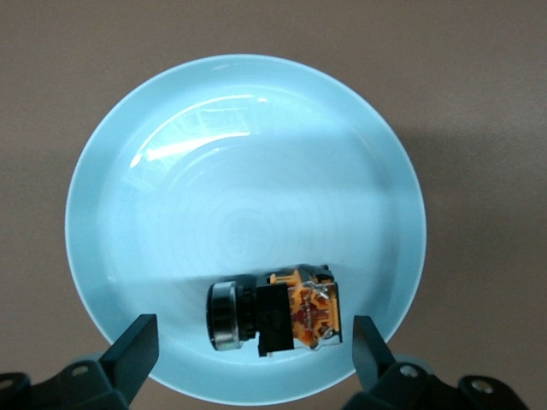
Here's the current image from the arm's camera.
Prompt: What's the forward offset of the light blue plate at (240, 164) from the fingertips along the tool axis? Report lengths in cm. Format: JSON
Response: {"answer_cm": 1.9}

Prompt: How far above or below the gripper's pointing line is the light blue plate at (240, 164) in the wrist camera image? Report lengths in cm. Format: JSON Positive means down.
Response: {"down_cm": -8.4}

Prompt: How much do the fingers need to go left or right to get in line with the light blue plate at (240, 164)? Report lengths in cm. Format: JSON Use signs: + is left.
Response: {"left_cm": 0.9}

